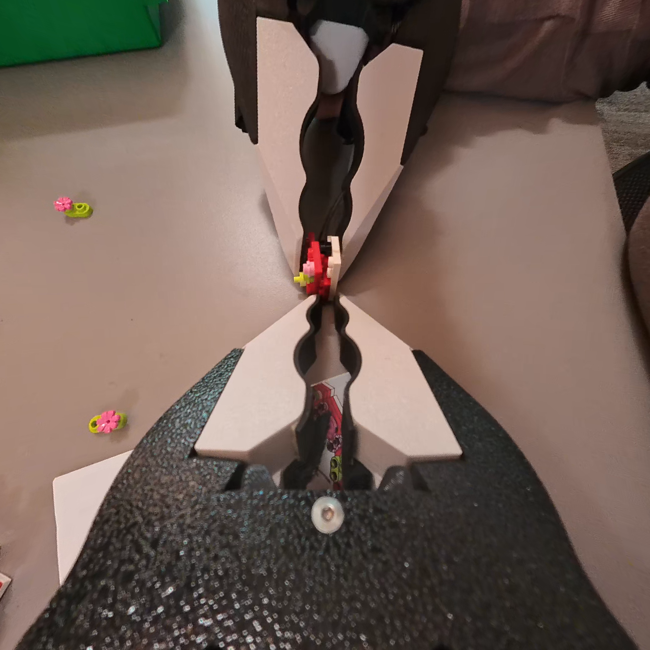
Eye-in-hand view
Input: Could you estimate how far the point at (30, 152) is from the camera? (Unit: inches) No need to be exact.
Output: 7 inches
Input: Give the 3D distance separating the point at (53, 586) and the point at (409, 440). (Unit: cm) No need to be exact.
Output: 17 centimeters
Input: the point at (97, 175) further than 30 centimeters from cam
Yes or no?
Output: no
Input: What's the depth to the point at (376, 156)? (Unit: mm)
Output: 124 millimeters
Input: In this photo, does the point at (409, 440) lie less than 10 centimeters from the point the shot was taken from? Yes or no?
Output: yes
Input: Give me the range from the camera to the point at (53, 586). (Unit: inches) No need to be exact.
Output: 5 inches
